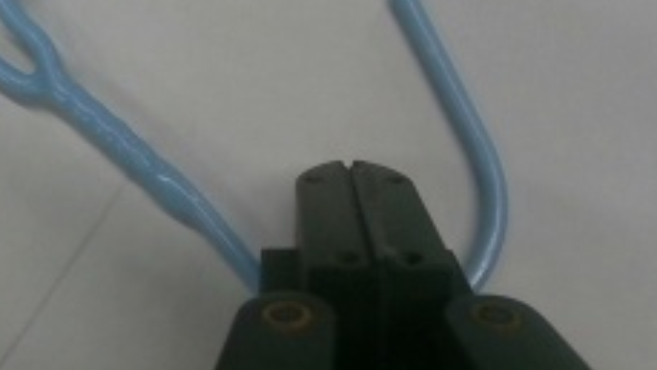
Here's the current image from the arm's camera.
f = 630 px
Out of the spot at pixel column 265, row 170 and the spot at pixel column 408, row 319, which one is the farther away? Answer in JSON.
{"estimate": "spot at pixel column 265, row 170"}
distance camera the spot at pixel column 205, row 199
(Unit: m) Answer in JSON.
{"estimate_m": 0.113}
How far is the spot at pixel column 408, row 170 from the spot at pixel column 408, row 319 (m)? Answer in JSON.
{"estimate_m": 0.044}
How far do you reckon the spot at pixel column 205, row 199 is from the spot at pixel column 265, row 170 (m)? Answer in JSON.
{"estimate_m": 0.012}
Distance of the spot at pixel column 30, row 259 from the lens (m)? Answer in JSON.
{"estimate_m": 0.111}
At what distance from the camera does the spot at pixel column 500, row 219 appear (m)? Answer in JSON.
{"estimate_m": 0.113}
